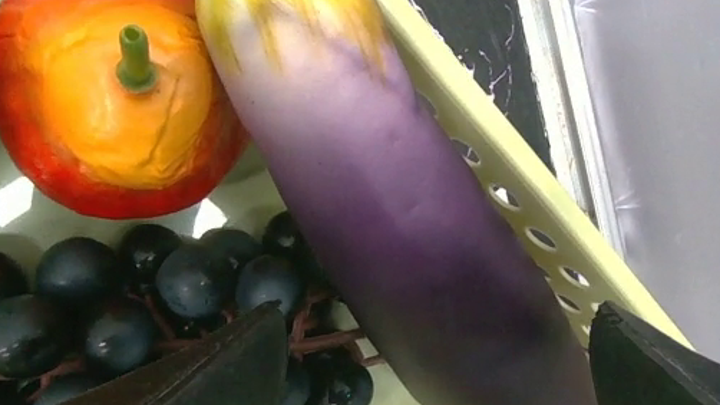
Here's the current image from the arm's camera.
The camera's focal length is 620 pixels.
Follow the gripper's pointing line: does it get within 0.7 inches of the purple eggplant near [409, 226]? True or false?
false
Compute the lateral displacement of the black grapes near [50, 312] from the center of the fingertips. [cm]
Looks like 8.6 centimeters left.
